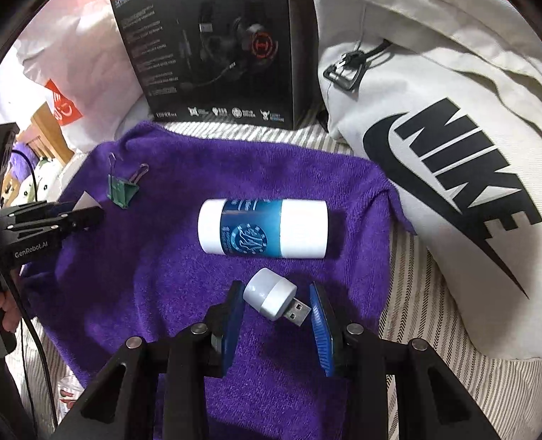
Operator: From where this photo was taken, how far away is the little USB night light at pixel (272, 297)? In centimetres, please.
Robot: about 10.3 cm
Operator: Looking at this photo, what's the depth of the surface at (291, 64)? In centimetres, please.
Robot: about 16.0 cm
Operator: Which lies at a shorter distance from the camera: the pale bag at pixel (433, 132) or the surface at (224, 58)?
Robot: the pale bag at pixel (433, 132)
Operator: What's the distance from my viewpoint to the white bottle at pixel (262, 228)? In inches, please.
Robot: about 4.7 in
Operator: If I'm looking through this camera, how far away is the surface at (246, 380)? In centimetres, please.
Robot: about 10.3 cm
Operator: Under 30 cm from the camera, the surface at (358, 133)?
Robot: yes
